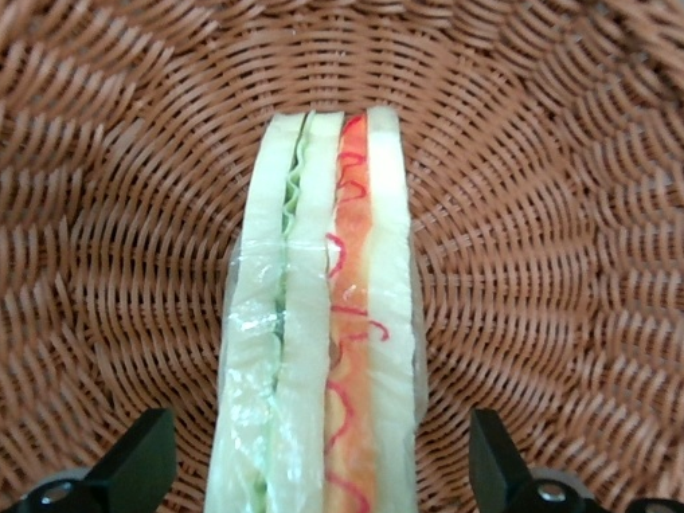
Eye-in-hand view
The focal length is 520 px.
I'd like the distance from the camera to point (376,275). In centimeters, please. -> 14.2 cm
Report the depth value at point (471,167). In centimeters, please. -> 20.8 cm
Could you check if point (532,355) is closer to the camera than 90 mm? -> No
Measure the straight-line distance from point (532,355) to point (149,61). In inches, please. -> 7.6 in
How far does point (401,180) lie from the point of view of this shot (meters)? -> 0.161 m
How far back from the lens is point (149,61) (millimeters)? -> 198 mm
